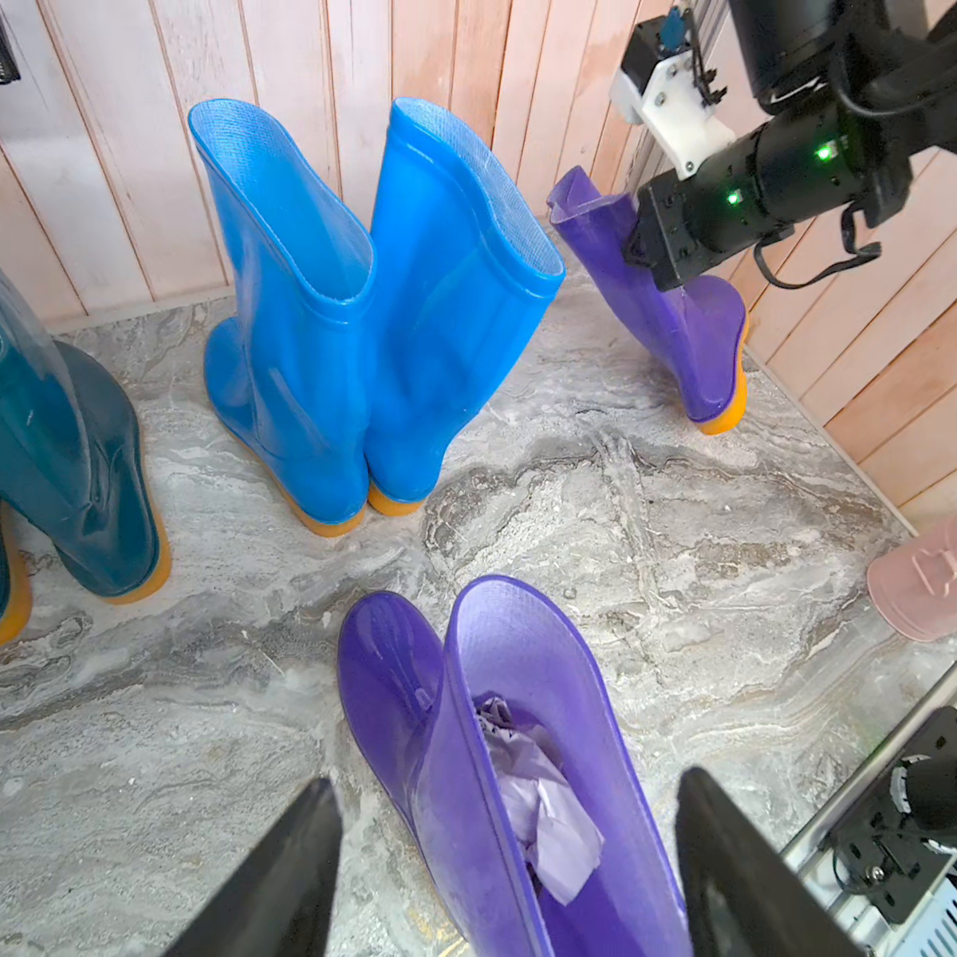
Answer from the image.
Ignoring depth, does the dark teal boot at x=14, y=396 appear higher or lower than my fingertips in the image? higher
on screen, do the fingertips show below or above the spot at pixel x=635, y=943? above
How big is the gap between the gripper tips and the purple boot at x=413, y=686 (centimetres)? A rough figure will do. 29 cm
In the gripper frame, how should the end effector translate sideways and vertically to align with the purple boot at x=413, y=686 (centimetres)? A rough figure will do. left by 7 cm, then down by 19 cm
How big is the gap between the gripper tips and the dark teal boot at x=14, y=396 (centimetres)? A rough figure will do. 25 cm
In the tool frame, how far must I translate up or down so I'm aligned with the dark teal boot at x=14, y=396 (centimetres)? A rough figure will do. up by 2 cm
